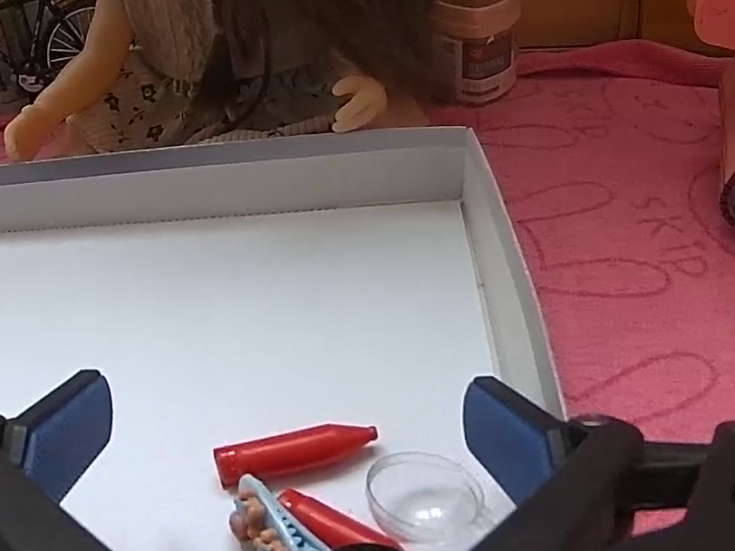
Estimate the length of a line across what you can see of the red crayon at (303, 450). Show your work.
Actual size ≈ 4.6 cm
Edges: (217, 469), (377, 434)
Size in the image = √((377 - 217)² + (469 - 434)²) = 164 px
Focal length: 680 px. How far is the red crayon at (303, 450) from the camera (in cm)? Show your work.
Depth = focal length × actual size / size in the image = 680 × 4.6 / 164 = 19.1 cm
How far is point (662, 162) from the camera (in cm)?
28.4
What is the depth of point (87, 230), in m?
0.292
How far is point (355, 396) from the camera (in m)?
0.204
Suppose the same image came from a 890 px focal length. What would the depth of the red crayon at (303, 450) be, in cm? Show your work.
Depth = focal length × actual size / size in the image = 890 × 4.6 / 164 = 25.0 cm
